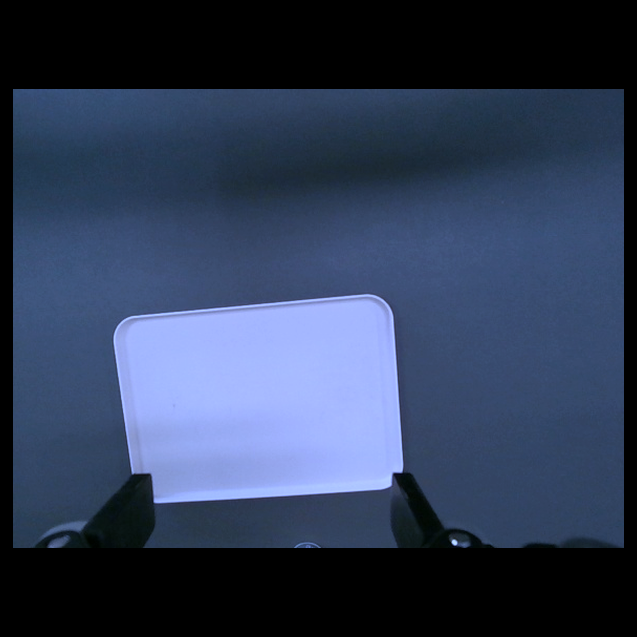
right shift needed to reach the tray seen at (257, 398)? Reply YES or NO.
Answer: NO
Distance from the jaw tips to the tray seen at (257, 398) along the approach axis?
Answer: Roughly 40.0 cm.
